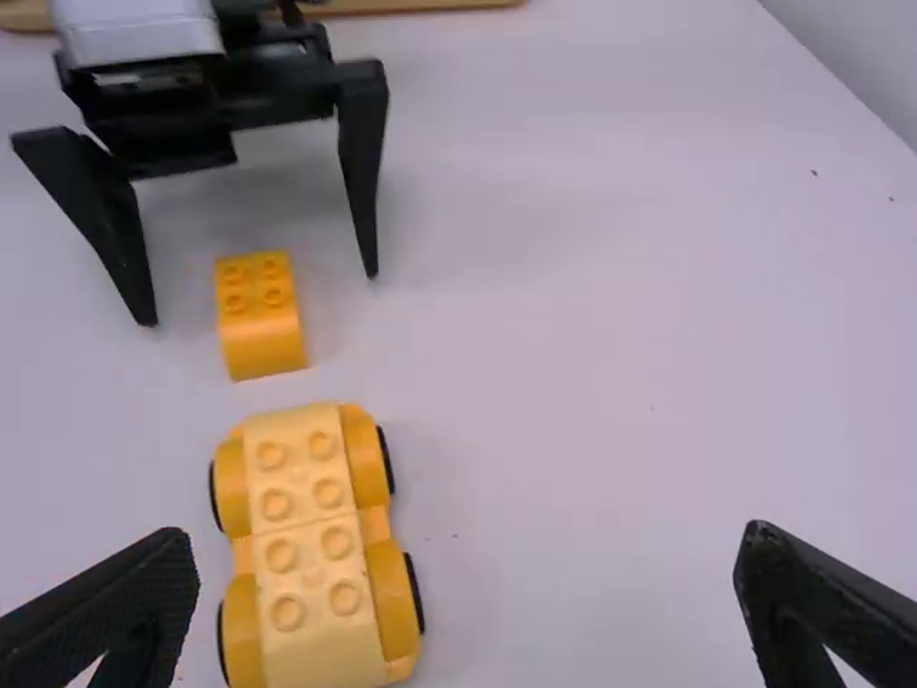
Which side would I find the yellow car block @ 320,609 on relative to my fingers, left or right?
Confirmed: left.

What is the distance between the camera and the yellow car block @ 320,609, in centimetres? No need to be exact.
16 cm.

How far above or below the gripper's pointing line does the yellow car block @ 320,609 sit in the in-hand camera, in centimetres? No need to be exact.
Looks like 6 cm down.

